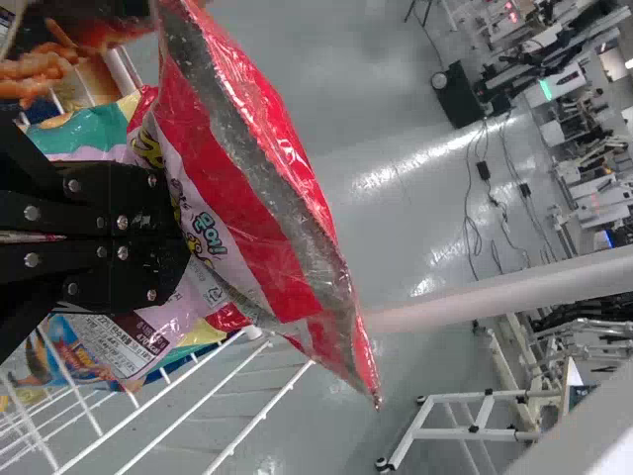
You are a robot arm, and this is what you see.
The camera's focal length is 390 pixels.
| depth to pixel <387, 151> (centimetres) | 286 |
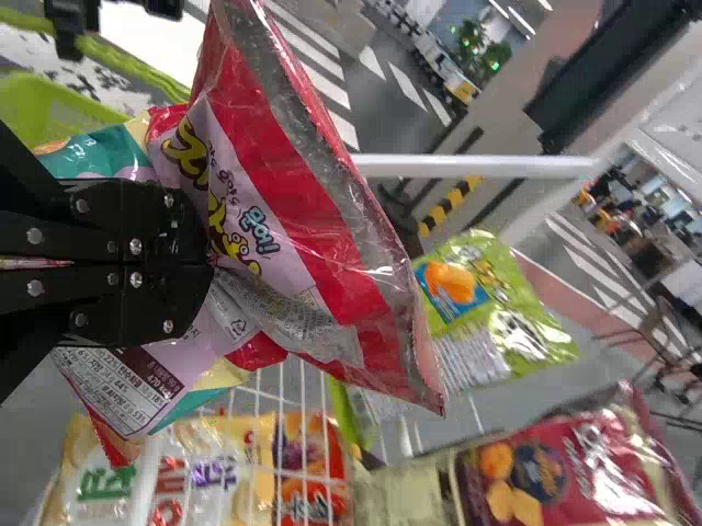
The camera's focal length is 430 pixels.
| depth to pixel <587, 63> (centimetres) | 206 |
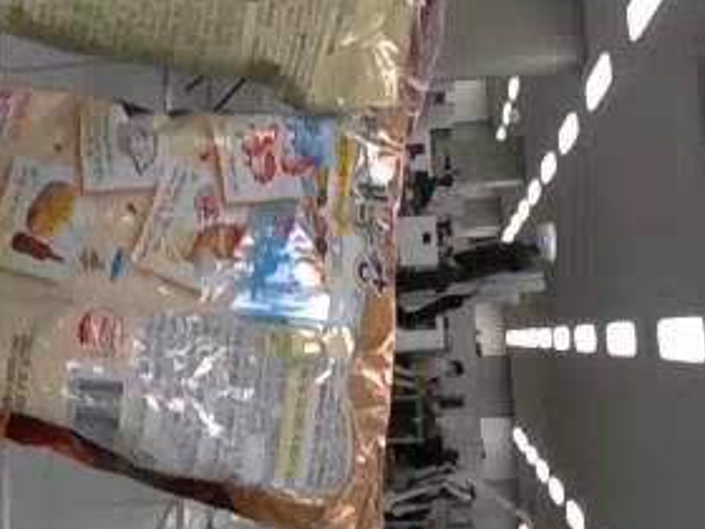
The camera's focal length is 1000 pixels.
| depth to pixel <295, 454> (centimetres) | 36 |
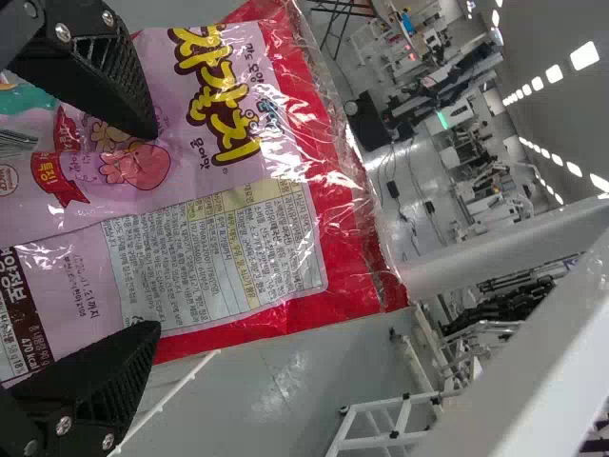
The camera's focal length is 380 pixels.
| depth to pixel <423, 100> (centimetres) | 391 |
